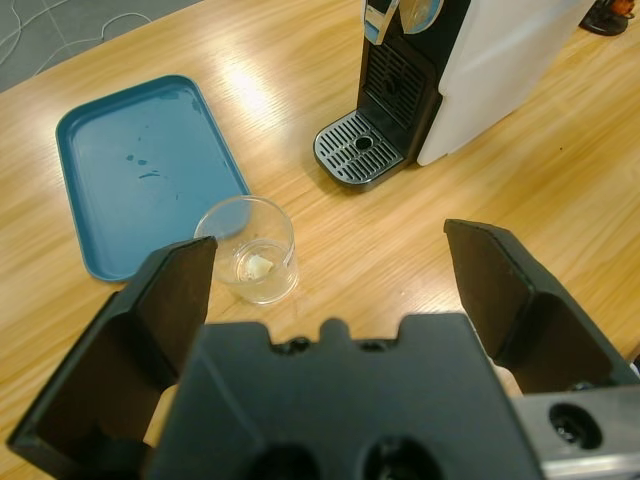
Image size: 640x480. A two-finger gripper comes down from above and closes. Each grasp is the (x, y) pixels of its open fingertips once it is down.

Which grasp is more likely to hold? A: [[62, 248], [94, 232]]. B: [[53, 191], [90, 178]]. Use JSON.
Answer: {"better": "B", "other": "off_balance"}

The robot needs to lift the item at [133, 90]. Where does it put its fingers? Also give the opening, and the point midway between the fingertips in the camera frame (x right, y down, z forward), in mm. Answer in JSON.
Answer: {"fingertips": [[49, 188], [92, 174]], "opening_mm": 47, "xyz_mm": [-280, -85, 322]}

